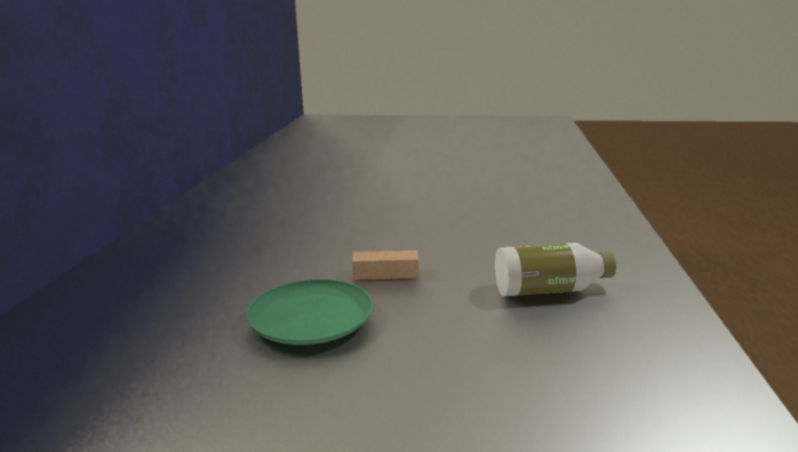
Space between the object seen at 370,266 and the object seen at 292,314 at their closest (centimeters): 4 cm
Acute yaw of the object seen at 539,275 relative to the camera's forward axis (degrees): 84 degrees
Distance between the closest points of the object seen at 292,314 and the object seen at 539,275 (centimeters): 15 cm
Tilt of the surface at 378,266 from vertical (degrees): 0 degrees
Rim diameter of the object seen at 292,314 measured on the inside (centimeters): 13 cm
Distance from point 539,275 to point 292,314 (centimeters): 28 cm
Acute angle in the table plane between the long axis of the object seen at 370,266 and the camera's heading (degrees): 89 degrees
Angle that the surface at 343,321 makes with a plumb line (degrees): 90 degrees
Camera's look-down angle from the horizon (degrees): 21 degrees
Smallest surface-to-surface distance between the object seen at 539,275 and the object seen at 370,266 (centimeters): 9 cm
